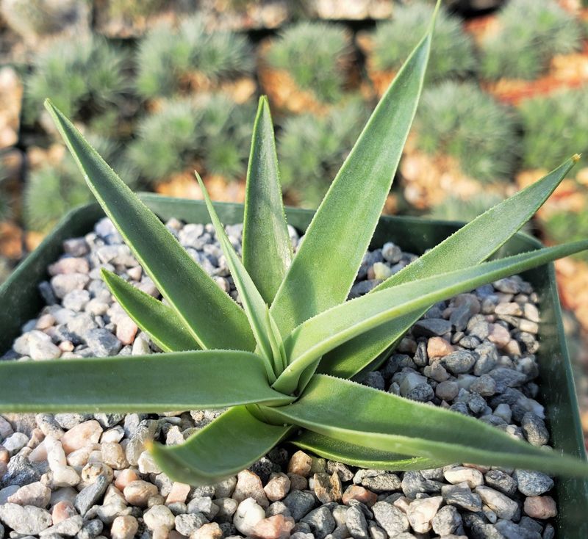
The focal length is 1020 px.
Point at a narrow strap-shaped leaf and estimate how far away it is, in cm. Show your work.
Pixel: (353, 203)
Edge pixels: (284, 335), (430, 29)
Size in pixels = √((430 − 284)² + (335 − 29)²) = 339 px
Actual size ≈ 6.8 cm
Depth = focal length × actual size / size in pixels = 1020 × 6.8 / 339 = 20.5 cm
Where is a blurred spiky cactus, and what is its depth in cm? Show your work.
Pixel: (194, 137)
Edge pixels: (128, 152), (250, 125)
Size in pixels = √((250 − 128)² + (152 − 125)²) = 125 px
Actual size ≈ 4.6 cm
Depth = focal length × actual size / size in pixels = 1020 × 4.6 / 125 = 37.5 cm
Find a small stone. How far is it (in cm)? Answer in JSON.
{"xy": [31, 495], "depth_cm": 18.8}
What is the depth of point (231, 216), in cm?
25.2
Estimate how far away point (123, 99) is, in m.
0.409
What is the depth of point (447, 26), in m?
0.429
